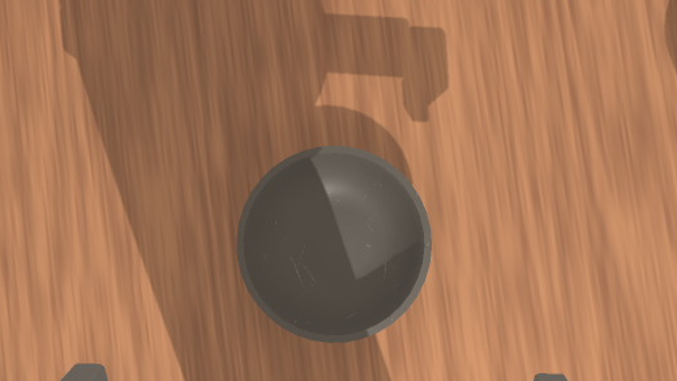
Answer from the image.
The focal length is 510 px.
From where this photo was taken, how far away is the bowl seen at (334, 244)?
0.231 meters
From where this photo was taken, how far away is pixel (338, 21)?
0.242 meters
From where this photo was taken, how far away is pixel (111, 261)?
0.248 meters
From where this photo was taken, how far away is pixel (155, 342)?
0.242 meters
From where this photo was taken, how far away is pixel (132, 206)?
0.248 meters
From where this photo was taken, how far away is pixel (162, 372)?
0.241 meters
